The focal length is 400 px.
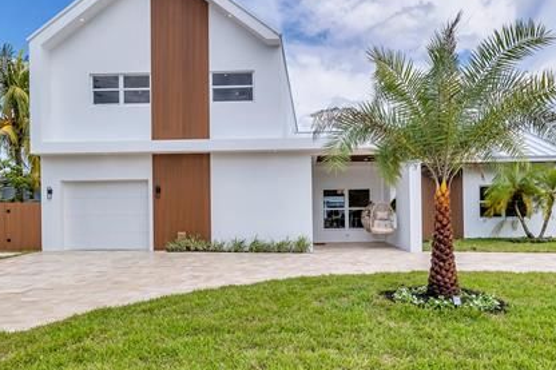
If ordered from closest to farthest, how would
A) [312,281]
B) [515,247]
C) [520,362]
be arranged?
[520,362]
[312,281]
[515,247]

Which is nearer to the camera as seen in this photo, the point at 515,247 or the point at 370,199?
the point at 515,247

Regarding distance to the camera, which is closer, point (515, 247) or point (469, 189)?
point (515, 247)

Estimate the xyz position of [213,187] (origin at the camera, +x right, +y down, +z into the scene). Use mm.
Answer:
(-2097, 158, 13364)

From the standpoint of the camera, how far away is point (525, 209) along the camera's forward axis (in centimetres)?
1496

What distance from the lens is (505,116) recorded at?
6.09 meters

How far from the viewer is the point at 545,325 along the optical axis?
4726 millimetres

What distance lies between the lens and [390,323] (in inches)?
196

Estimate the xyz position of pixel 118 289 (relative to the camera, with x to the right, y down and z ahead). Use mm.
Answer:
(-3017, 2028, 7638)

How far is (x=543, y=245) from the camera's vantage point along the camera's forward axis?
43.9ft

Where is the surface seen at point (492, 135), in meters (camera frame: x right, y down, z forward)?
(3.49, -0.77, 6.31)

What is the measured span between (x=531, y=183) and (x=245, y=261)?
34.3 ft

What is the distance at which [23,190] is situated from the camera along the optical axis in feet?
57.7

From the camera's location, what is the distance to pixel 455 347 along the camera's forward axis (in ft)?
13.4

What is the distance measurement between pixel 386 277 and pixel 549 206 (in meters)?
9.63

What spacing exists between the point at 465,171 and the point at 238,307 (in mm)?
12936

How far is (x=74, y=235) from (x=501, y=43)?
44.6 ft

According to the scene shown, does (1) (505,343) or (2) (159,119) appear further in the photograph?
(2) (159,119)

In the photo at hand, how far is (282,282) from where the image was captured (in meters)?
7.71

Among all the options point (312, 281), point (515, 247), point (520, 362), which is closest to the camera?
point (520, 362)

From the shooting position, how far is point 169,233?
13359mm

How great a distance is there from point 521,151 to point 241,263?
275 inches

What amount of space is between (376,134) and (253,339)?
409 cm
